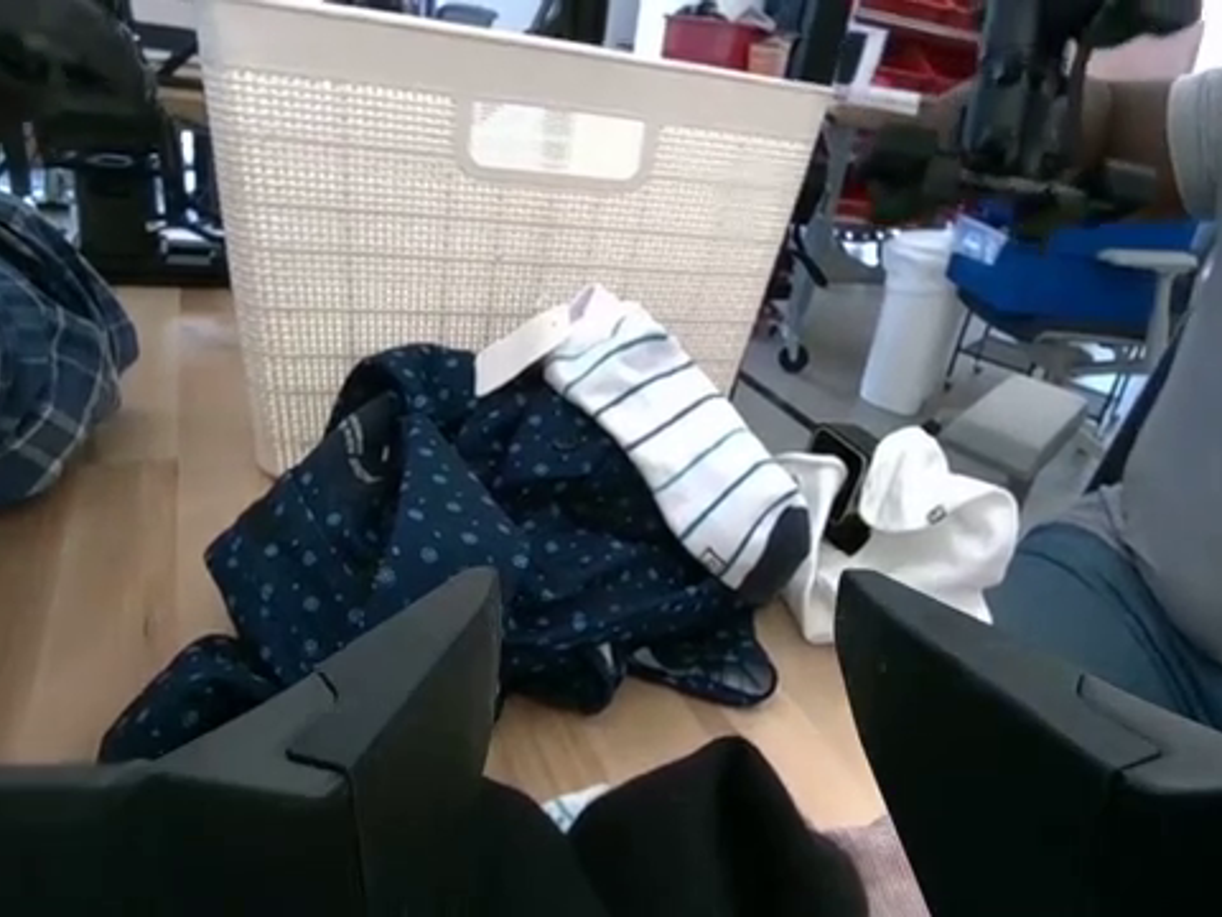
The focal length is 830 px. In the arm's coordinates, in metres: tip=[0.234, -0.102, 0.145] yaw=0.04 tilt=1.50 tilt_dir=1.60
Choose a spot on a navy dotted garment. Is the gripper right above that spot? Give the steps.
Navy dotted garment: at (451, 482)
Spot straight below the gripper: below the image
Error right in the image ≈ -0.057 m
Error up in the image ≈ 0.197 m
Image right, in the arm's axes = (cos(yaw), sin(yaw)) = (cos(0.04), sin(0.04)) = (0.999, 0.040)
Image up, in the arm's axes = (-sin(yaw), cos(yaw)) = (-0.040, 0.999)
Move = error right × image right + error up × image up = -0.057 × (0.999, 0.040) + 0.197 × (-0.040, 0.999) = (-0.065, 0.195) m
Goal = tip + move = (0.234, -0.102) + (-0.065, 0.195) = (0.169, 0.093) m
Length of the move = √((-0.065)² + 0.195²) = 0.206 m
Lined up (within 0.02 m)? 0.206 ≥ 0.02, so no
